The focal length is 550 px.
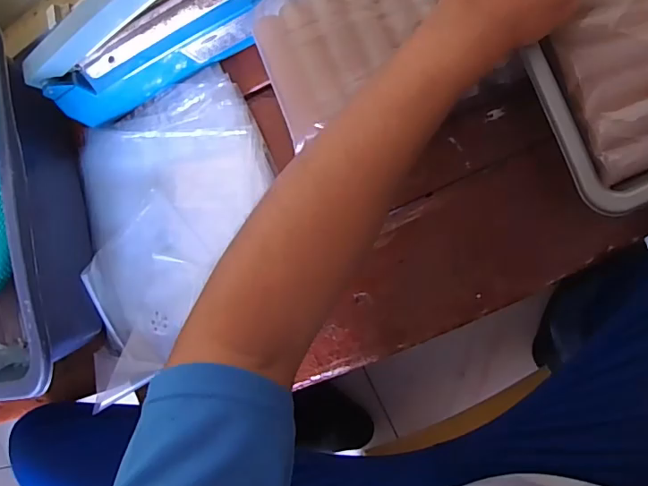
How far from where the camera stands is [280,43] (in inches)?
16.21

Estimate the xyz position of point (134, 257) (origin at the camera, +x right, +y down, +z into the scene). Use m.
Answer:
(-0.197, 0.020, 0.546)

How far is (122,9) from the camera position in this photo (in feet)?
1.345

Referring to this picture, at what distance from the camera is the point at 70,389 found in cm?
58.1

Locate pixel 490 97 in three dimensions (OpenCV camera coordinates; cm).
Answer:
(14.4, -12.5, 45.0)

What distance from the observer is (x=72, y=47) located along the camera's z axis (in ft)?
1.439

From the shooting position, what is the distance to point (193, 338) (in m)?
0.304

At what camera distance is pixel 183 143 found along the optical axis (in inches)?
20.95

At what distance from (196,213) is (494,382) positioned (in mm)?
481

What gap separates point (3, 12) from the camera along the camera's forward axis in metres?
0.572

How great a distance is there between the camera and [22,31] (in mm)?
543

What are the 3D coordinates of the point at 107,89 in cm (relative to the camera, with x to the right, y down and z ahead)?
(-21.9, -14.1, 49.9)

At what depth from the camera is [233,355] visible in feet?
0.996
